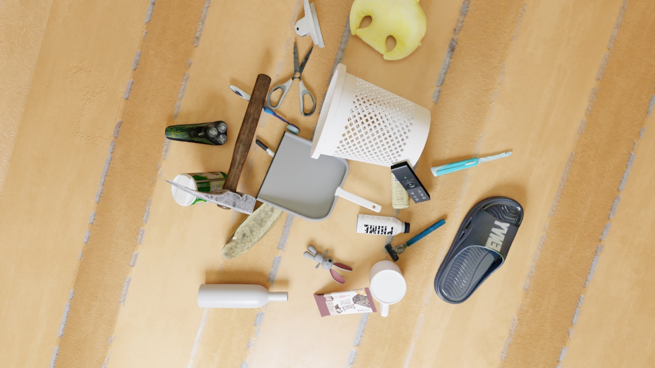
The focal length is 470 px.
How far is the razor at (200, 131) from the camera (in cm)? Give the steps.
Edges: (165, 133), (227, 133)
Real size parallel to the image plane ≈ 13.6 cm
Size in pixels = 227 - 165 = 62 px
Distance from the camera = focal length · real size / size in pixels = 470 · 13.6 / 62 = 103.1 cm
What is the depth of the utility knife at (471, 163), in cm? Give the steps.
Edges: (431, 172), (512, 152)
Real size parallel to the image plane ≈ 18.1 cm
Size in pixels = √((512 - 431)² + (172 - 152)²) = 83 px
Distance from the camera = focal length · real size / size in pixels = 470 · 18.1 / 83 = 102.5 cm
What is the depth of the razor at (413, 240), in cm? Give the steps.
Edges: (391, 259), (444, 219)
Real size parallel to the image plane ≈ 14.6 cm
Size in pixels = √((444 - 391)² + (259 - 219)²) = 66 px
Distance from the camera = focal length · real size / size in pixels = 470 · 14.6 / 66 = 104.0 cm
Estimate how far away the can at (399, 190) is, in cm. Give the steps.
Edges: (392, 173), (394, 208)
Real size parallel to the image plane ≈ 7.8 cm
Size in pixels = √((394 - 392)² + (208 - 173)²) = 35 px
Distance from the camera = focal length · real size / size in pixels = 470 · 7.8 / 35 = 104.7 cm
